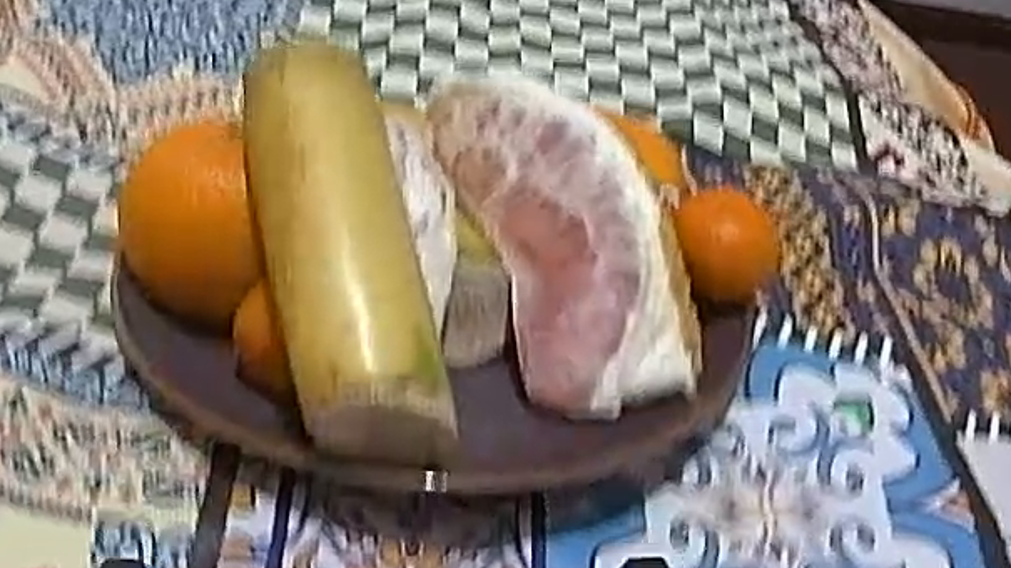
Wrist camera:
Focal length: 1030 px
(1) Determine if the yellow-green banana at (340, 251) sits right or left of the dark round plate at (565, 443) in the picture.
(1) right
(2) left
Solution: (2) left
(2) Which is it in the photo: is the dark round plate at (565, 443) up or down from the yellow-green banana at (340, 251)?
(1) down
(2) up
Solution: (1) down
(3) Is the yellow-green banana at (340, 251) too wide for the robot's fingers, which open to 7 cm?
(1) Yes
(2) No
Solution: (2) No
